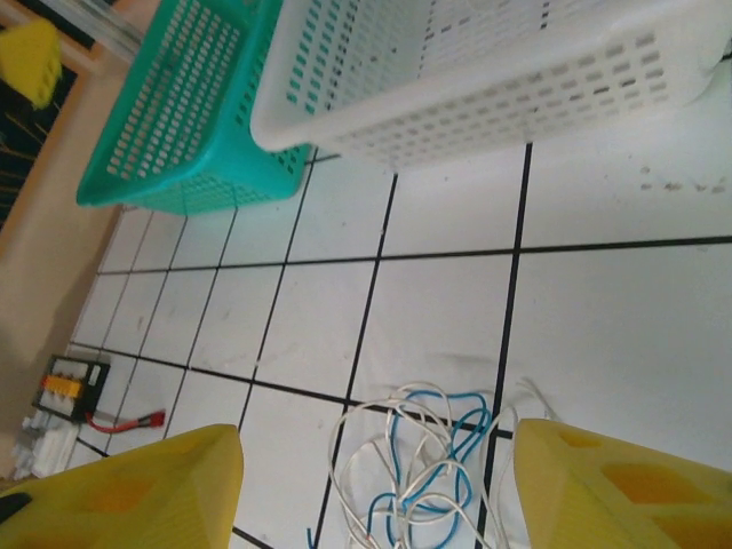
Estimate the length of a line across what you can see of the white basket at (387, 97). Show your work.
True size ≈ 24.0 cm
Edge pixels: (261, 84), (706, 84)
Size in pixels = 706 - 261 = 445 px
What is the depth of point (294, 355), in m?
0.34
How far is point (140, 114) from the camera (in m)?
0.50
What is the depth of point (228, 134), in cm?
31.2
